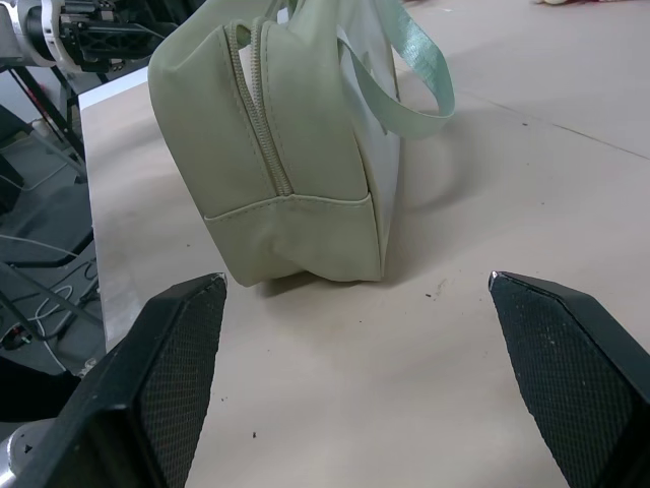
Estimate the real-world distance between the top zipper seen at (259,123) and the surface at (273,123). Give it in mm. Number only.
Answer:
7
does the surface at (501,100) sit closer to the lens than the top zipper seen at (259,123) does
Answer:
No.
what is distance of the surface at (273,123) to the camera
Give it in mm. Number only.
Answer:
178
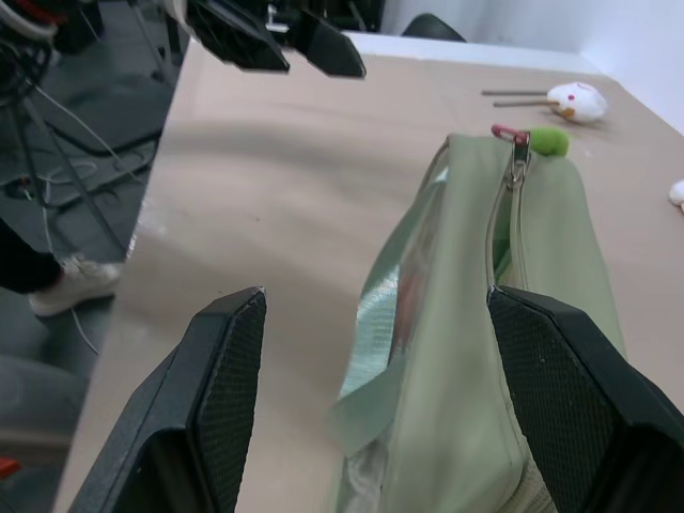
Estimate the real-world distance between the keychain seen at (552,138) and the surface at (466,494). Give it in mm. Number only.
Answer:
217
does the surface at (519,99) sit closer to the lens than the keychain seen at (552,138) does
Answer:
No.
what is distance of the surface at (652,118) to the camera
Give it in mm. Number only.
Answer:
635
